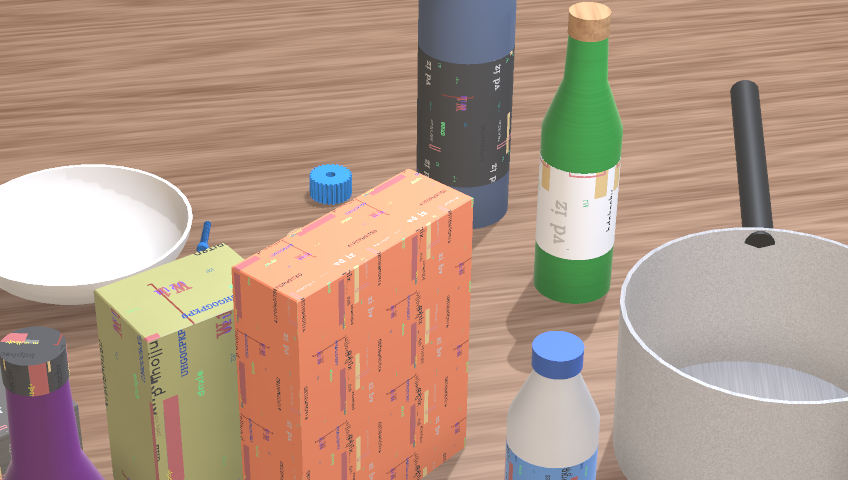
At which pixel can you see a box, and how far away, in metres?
(172,370), 1.081 metres

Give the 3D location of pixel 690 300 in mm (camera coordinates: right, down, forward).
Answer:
(188, 43, 1261)

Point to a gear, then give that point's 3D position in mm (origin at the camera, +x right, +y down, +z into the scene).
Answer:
(330, 184), at (-77, -46, 1473)

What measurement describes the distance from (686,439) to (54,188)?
0.586 m

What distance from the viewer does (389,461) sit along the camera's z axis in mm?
1150

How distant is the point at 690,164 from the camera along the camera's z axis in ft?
5.069

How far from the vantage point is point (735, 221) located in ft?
4.814

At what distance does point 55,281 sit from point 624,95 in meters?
0.568

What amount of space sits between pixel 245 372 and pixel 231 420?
0.065 metres

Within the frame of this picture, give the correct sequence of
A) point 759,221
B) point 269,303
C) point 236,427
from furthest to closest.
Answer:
point 759,221 > point 236,427 > point 269,303

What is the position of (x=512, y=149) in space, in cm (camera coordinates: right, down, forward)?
(7.7, -7.9, 156.4)

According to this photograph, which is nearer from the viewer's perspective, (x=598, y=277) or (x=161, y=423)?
(x=161, y=423)

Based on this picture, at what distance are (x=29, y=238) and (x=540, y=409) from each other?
0.548 m

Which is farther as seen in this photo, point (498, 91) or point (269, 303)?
point (498, 91)

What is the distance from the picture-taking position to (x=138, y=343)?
1.070 metres

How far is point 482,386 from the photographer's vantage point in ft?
4.184

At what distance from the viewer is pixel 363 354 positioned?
1082mm

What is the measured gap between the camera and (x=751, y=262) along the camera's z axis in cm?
125.4

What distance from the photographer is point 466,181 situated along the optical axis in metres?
1.427
